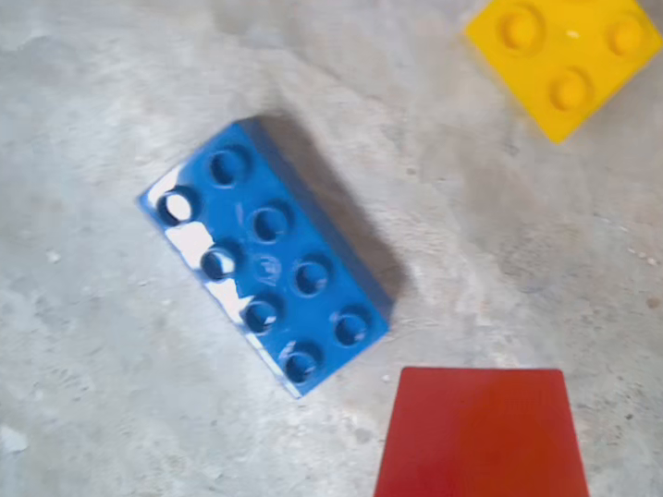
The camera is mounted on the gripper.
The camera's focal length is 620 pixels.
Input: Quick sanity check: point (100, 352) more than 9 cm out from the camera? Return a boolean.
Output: true
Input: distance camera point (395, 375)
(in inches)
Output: about 8 in
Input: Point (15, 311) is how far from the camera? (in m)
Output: about 0.21 m
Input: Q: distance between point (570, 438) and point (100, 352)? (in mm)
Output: about 148 mm
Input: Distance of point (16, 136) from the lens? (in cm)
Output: about 19 cm
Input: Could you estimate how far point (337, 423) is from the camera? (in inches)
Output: about 8 in
